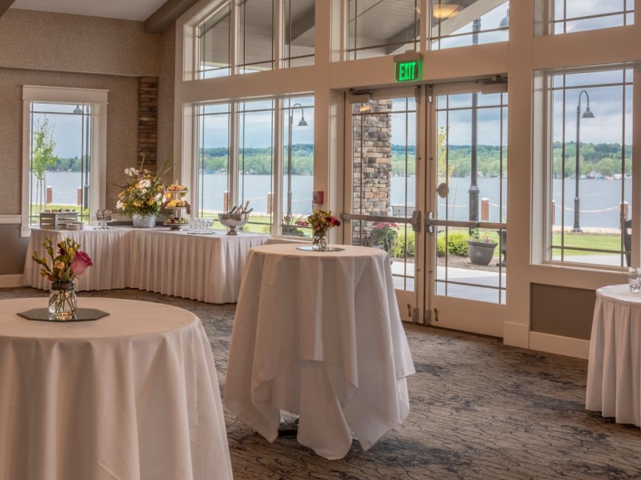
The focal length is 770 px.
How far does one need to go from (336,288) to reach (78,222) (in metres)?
6.48

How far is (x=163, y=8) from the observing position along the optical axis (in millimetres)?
10088

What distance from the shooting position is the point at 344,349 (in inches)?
152

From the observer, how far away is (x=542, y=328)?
639 cm

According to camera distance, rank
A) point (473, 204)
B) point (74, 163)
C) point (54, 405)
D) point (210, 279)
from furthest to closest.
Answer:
point (74, 163) > point (210, 279) > point (473, 204) > point (54, 405)

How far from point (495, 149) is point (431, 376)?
7.96ft

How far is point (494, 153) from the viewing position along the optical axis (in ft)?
22.8

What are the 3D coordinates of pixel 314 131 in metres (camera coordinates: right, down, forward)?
(-0.07, -1.20, 8.43)

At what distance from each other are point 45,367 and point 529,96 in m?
5.05

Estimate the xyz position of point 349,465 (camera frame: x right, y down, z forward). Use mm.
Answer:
(146, 1115, 3793)

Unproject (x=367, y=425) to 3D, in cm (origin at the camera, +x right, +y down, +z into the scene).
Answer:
(25, 97, 400)

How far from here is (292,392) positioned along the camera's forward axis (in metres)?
4.11

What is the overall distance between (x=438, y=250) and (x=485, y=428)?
3250mm

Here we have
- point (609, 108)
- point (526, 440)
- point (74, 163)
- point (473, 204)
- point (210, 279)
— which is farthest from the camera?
point (74, 163)

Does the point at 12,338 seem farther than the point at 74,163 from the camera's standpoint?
No

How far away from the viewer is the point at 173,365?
2.60 meters

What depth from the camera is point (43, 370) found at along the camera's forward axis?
2424 mm

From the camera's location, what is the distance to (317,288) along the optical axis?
391 centimetres

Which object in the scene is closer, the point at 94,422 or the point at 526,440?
the point at 94,422

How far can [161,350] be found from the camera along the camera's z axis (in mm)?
2589

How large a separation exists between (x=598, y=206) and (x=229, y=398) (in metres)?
3.56

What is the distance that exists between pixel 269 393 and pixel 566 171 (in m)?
3.56

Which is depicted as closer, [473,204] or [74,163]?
[473,204]
